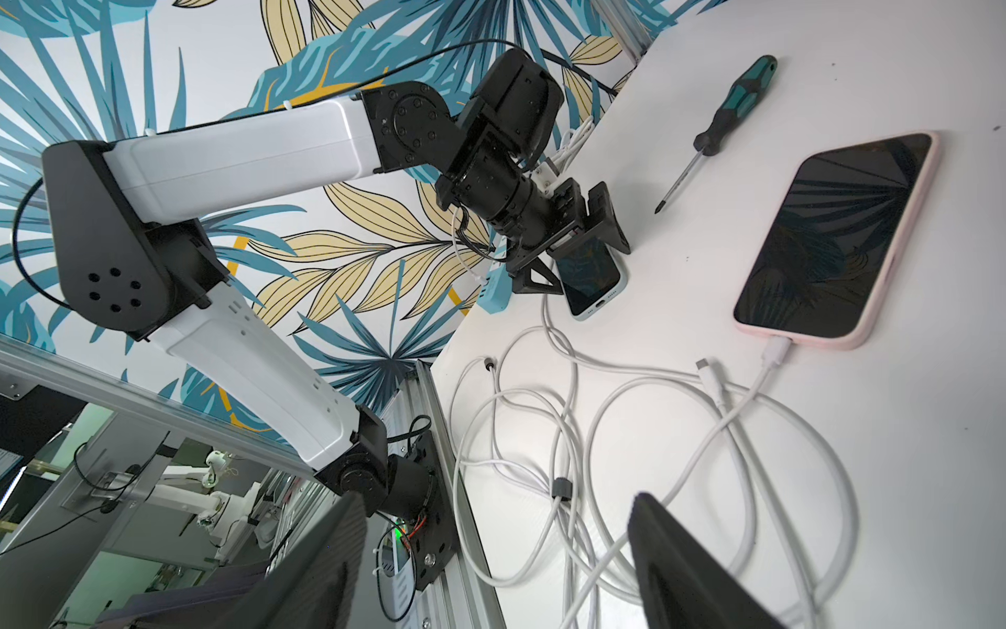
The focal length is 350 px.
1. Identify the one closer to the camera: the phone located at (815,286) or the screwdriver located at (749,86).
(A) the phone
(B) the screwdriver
A
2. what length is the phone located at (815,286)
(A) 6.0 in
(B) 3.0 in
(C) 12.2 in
A
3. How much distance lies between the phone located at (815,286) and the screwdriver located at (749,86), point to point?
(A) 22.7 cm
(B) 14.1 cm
A
